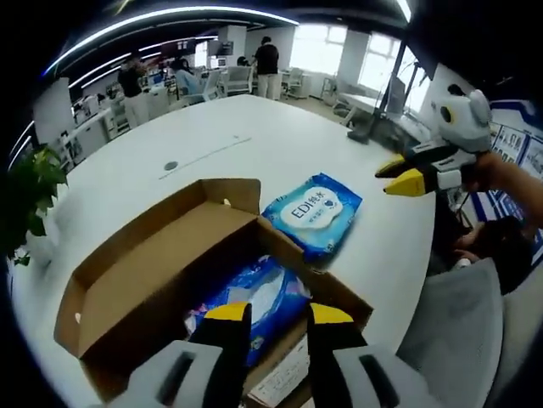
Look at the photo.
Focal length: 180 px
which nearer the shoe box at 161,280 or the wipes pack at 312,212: shoe box
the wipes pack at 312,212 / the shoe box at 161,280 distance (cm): 21.9
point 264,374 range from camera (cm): 15.2
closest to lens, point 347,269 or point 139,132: point 347,269
